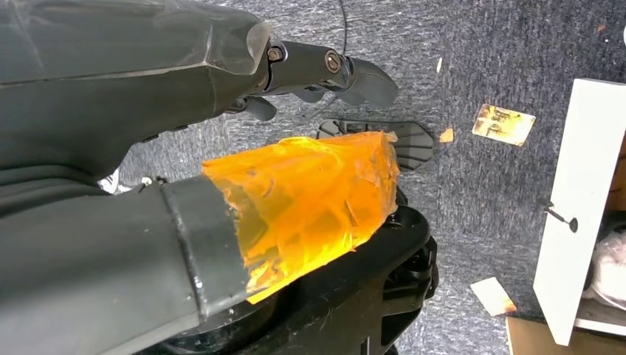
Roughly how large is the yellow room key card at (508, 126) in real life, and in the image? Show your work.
Physical span ≈ 8.8 cm
Edge pixels: (476, 118), (528, 131)
Apparent span = √((528 − 476)² + (131 − 118)²) = 54 px
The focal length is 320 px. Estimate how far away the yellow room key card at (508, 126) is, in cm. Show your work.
Distance from the camera = focal length × physical span ÷ apparent span = 320 × 8.8 ÷ 54 = 52.1 cm
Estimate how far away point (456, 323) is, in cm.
74.1
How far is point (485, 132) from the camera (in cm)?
57.5
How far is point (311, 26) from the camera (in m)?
0.631
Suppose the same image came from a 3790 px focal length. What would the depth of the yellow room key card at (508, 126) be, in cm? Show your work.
Distance from the camera = focal length × physical span ÷ apparent span = 3790 × 8.8 ÷ 54 = 617.6 cm
